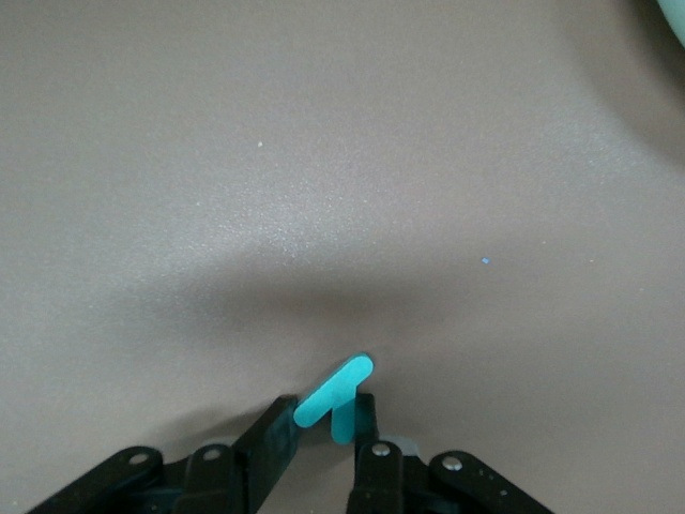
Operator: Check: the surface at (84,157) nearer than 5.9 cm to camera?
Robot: no
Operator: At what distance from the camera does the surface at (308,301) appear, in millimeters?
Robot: 156 mm
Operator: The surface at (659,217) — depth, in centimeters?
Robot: 17.0 cm
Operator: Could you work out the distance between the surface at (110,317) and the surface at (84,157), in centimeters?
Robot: 5.8 cm
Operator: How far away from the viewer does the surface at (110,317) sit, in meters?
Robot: 0.149 m
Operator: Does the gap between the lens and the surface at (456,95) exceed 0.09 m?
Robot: yes
